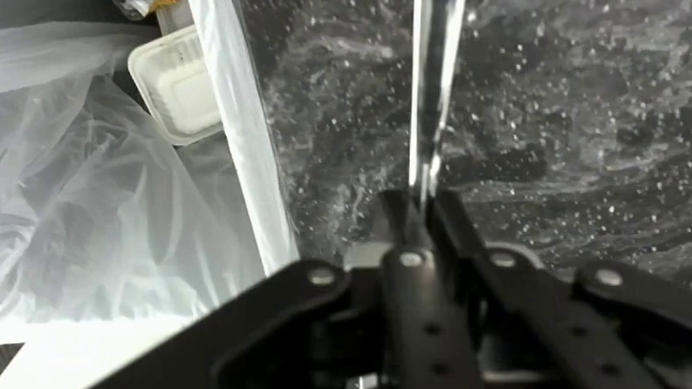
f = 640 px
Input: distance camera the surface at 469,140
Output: 29.1 centimetres.
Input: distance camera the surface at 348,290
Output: 12.5 centimetres.
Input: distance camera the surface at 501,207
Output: 30.5 centimetres.
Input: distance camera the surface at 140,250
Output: 62.1 centimetres.
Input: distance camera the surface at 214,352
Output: 9.8 centimetres.
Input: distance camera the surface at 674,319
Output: 11.3 centimetres.
